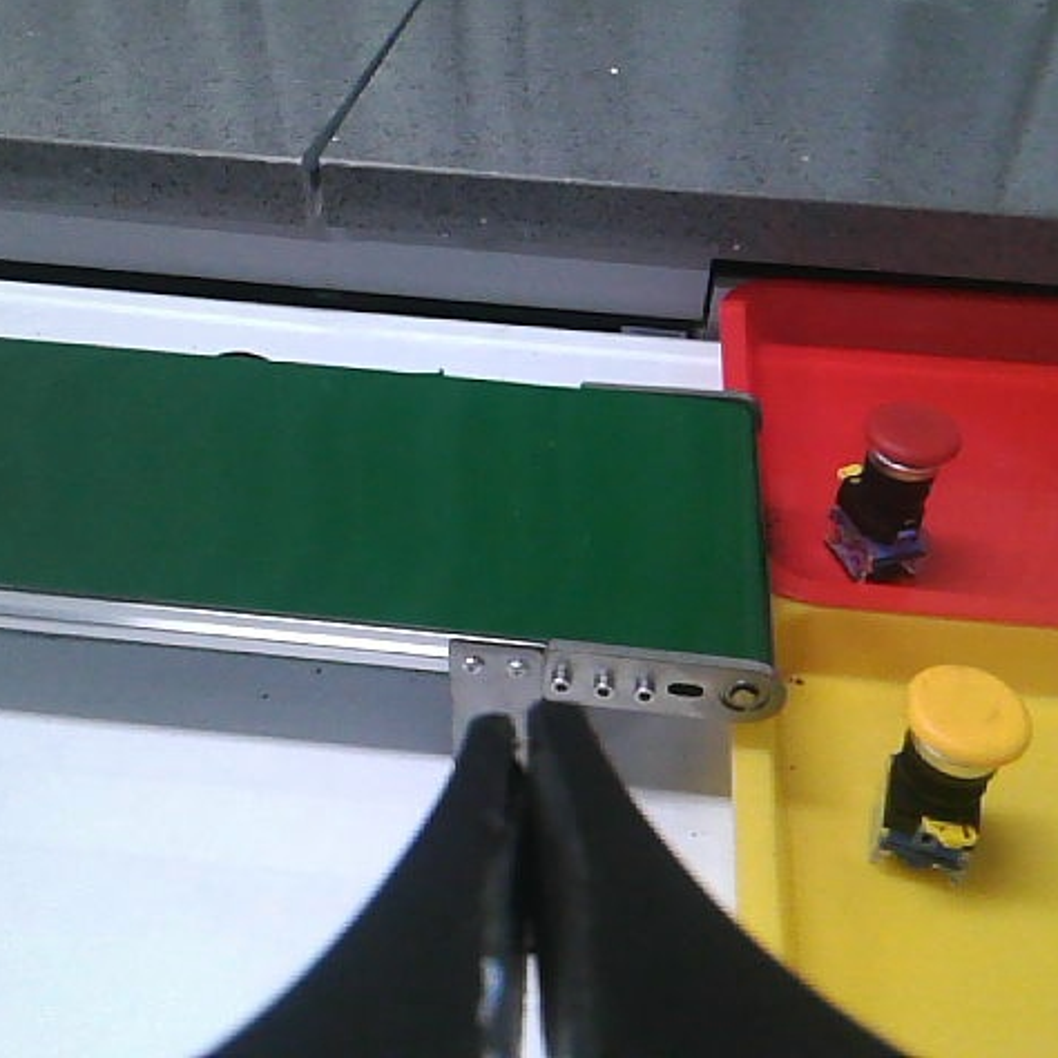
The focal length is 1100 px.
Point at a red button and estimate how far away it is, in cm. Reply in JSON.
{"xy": [911, 434], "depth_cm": 44.5}
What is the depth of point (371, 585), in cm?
39.1
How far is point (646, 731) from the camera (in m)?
0.43
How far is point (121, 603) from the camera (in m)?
0.39
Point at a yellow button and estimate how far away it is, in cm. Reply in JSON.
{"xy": [972, 722], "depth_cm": 34.1}
